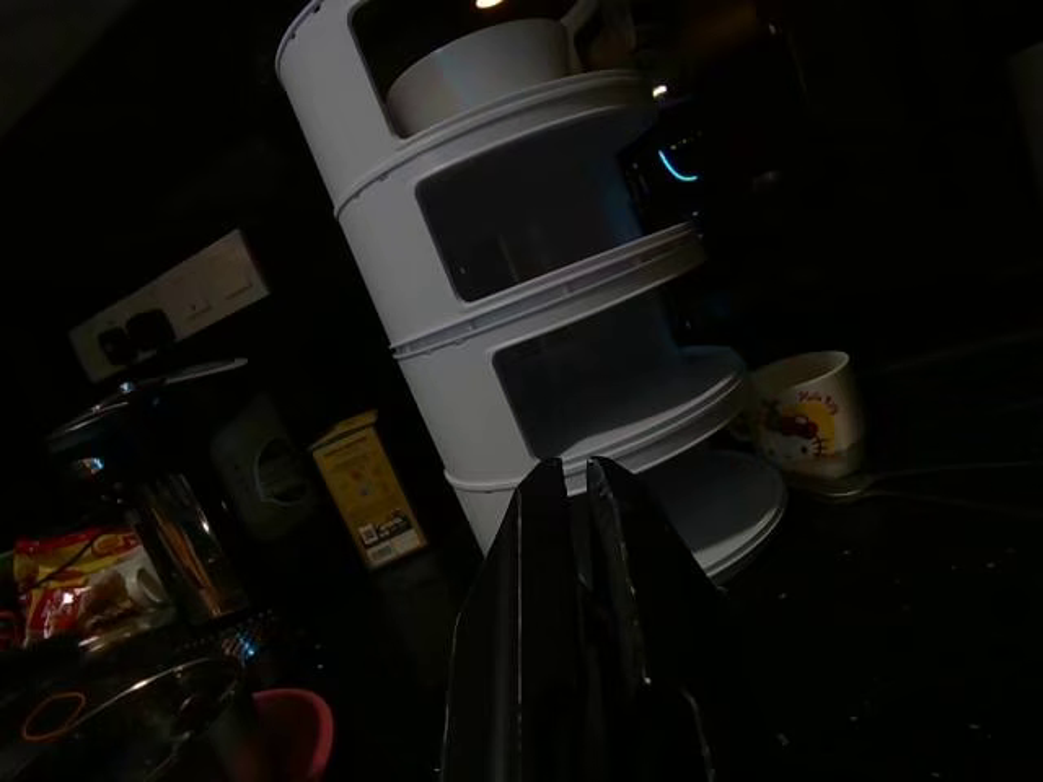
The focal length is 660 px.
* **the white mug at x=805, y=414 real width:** 8 centimetres
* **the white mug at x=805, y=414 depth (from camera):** 48 centimetres
